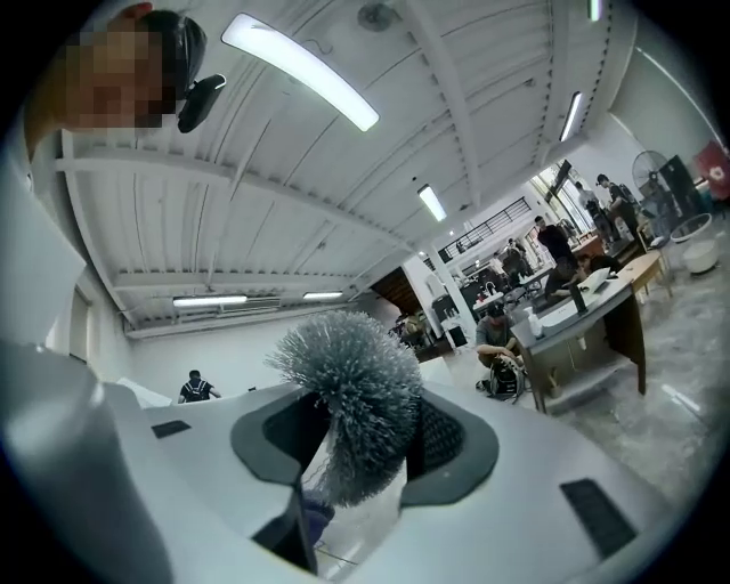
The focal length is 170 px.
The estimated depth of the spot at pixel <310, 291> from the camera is 3.84 m.
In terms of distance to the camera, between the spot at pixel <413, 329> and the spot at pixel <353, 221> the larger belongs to the spot at pixel <413, 329>.
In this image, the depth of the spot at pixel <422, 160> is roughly 1.93 m.
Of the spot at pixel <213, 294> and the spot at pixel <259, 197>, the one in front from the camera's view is the spot at pixel <259, 197>.
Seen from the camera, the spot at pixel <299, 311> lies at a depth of 4.19 m.
